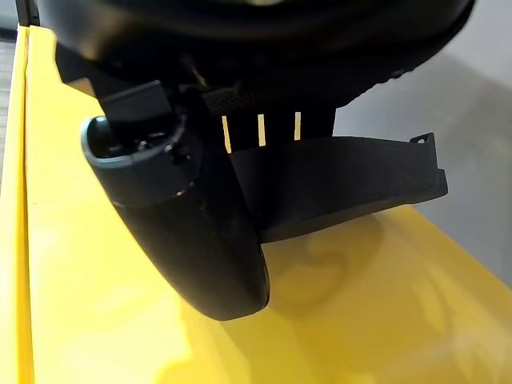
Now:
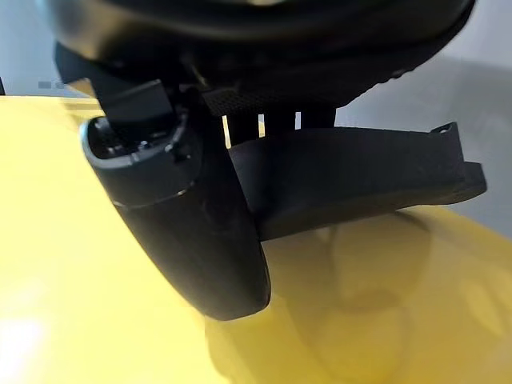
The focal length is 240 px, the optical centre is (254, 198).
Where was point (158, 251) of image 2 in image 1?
on the gripper
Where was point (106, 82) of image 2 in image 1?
on the gripper
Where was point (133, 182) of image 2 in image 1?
on the gripper
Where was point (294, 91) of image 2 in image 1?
on the gripper
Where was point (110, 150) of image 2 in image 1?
on the gripper
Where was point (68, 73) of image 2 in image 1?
on the gripper
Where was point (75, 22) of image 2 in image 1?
on the gripper
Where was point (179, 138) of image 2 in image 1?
on the gripper
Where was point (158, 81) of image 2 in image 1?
on the gripper
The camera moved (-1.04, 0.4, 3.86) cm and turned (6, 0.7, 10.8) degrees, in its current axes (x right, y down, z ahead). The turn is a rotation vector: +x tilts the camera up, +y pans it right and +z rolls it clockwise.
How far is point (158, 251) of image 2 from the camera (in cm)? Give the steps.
In image 1: it moves with the camera, so can't triangulate
Depth by eye ≈ 6.4 cm
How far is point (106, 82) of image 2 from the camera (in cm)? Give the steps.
In image 1: it moves with the camera, so can't triangulate
Depth by eye ≈ 5.1 cm
